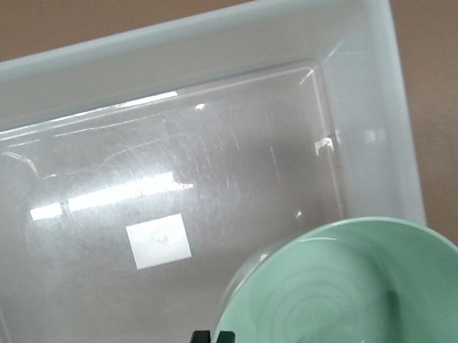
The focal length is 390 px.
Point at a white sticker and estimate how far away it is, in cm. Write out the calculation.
Location: (159, 241)
Edge pixels: (132, 248), (186, 235)
Span in the image = √((186 − 132)² + (248 − 235)²) = 56 px
Physical span ≈ 4.4 cm
Distance from the camera = focal length × physical span ÷ span in the image = 390 × 4.4 ÷ 56 = 30.6 cm
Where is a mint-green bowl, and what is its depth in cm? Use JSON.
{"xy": [368, 310], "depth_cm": 19.2}
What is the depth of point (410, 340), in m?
0.183
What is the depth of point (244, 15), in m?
0.196
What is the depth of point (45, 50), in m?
0.290
